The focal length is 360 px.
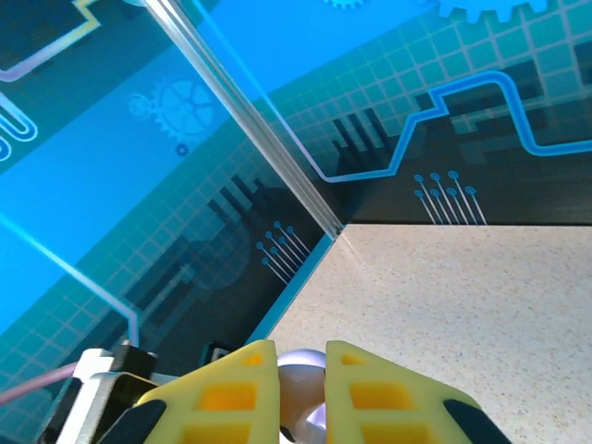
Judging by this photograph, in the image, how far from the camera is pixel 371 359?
0.257 feet

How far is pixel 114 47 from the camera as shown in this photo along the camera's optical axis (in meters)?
0.71

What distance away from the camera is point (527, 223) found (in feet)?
2.08

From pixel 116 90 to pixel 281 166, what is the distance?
40.5 centimetres

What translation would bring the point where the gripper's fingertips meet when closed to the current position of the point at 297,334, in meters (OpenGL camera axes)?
(-0.001, -0.202, -0.696)

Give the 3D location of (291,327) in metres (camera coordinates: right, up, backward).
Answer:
(-0.012, -0.231, -0.818)

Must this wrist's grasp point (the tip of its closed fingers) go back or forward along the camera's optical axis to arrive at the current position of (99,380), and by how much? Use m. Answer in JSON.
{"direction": "forward", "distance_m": 0.087}

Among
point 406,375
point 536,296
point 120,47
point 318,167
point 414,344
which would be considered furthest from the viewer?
point 318,167

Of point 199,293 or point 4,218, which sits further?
point 199,293

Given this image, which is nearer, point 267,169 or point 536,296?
point 536,296

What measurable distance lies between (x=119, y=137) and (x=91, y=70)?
0.433ft

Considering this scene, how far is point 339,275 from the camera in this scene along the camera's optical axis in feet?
2.79

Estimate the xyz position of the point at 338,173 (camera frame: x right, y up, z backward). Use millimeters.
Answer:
(97, 125, -867)

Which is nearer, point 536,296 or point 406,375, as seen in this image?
point 406,375

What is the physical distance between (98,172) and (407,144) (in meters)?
0.60

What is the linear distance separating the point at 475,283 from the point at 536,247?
0.11 metres

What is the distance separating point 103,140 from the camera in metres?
0.71

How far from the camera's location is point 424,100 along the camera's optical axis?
1.917 feet

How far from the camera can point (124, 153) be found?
0.73 meters

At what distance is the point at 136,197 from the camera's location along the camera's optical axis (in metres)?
0.75

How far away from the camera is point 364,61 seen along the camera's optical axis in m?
0.60

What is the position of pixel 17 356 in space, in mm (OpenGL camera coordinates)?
(-495, -231, -633)

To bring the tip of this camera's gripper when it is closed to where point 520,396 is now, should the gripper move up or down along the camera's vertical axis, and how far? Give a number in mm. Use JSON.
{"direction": "down", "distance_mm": 182}

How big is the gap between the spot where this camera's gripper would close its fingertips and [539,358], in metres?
0.51

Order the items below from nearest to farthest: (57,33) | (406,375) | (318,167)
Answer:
(406,375) → (57,33) → (318,167)

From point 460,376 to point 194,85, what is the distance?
2.517ft

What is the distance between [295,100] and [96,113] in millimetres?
396
